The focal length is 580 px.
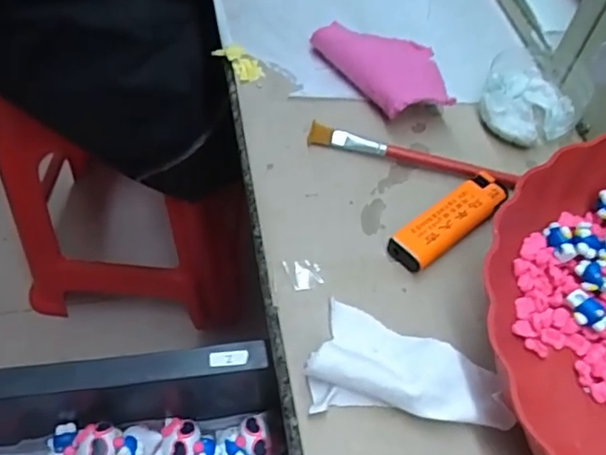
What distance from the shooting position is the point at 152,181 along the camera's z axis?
2.423 ft

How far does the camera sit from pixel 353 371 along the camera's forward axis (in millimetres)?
258

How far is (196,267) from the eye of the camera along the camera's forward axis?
952 mm

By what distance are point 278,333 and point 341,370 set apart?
4.6 centimetres

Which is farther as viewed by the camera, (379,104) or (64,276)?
(64,276)

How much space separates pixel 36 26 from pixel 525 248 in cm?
51.2

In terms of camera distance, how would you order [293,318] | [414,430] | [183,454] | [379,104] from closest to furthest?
[414,430] → [293,318] → [183,454] → [379,104]

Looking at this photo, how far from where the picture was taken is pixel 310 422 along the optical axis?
0.865ft

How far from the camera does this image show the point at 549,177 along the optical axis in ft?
1.00

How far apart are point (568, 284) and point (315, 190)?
145 millimetres

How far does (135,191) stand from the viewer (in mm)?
1115

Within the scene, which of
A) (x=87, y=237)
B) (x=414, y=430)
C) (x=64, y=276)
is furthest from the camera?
(x=87, y=237)

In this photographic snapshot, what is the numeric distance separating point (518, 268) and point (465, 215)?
41mm

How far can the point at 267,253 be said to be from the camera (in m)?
0.32

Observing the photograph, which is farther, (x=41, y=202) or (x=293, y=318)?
(x=41, y=202)

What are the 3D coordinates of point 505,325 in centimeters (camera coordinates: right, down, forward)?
(10.0, 4.9, 28.9)

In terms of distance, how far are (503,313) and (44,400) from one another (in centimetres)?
24.4

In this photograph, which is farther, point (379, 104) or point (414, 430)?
point (379, 104)

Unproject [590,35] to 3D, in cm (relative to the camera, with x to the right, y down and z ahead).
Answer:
(18.2, -12.2, 36.8)

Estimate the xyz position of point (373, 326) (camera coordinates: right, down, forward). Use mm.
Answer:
(35, 49, 290)

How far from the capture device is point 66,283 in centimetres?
97.5

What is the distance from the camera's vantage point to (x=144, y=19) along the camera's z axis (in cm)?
61.2

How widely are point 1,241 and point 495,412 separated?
1.09 metres
